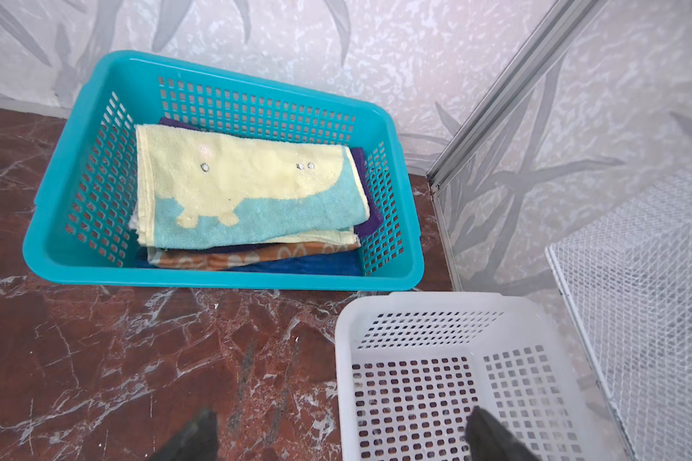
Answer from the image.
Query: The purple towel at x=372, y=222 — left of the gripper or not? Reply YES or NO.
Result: NO
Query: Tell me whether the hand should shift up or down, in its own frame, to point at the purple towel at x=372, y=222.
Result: down
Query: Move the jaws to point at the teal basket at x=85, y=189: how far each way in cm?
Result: left by 23.4, up by 1.8
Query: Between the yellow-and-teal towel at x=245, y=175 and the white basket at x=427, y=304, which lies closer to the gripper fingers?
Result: white basket
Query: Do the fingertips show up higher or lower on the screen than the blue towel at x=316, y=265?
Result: lower
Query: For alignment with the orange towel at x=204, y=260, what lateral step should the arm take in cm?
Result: left by 15.1
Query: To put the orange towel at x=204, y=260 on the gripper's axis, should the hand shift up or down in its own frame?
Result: down
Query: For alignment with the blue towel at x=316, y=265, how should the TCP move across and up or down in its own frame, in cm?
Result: left by 2.6, down by 9.9
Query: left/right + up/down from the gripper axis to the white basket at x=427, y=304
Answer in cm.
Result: right by 9.6, down by 9.1
